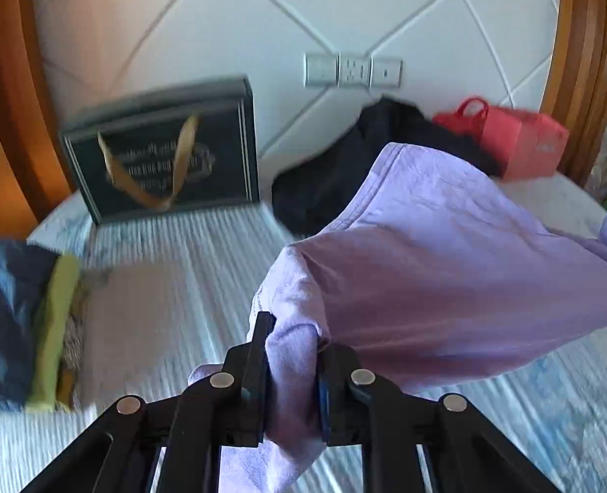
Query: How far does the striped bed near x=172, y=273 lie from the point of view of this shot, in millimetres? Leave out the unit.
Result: 371
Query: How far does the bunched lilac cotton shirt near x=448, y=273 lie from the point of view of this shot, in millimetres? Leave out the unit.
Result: 170
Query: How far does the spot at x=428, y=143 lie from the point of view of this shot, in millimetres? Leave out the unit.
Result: 440
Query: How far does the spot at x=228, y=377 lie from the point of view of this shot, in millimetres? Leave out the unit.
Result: 75
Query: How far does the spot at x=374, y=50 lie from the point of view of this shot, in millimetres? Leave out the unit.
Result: 619
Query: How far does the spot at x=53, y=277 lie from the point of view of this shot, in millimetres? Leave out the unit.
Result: 281
